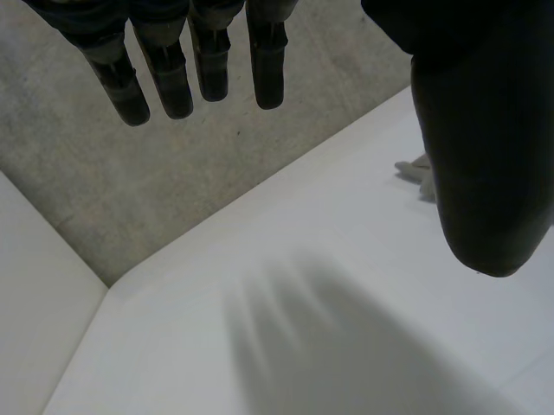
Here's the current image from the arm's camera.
Input: Say the depth of point column 53, row 297. (Unit: millimetres)
Output: 463mm.
Input: Does the gap between the lens and point column 289, row 171 exceed 760mm? (yes/no)
Output: No.
Input: Tell me the distance from the viewpoint to point column 248, row 132. (Unit: millimetres)
Output: 624mm.
Input: What's the depth to point column 344, row 65, in millimetres?
Output: 635mm.
Input: Can you tell how far point column 208, row 172 is from the camera, in millimetres?
Output: 624mm.
Input: Depth estimate for point column 340, row 130, please. (Unit: millimetres)
Output: 662mm.
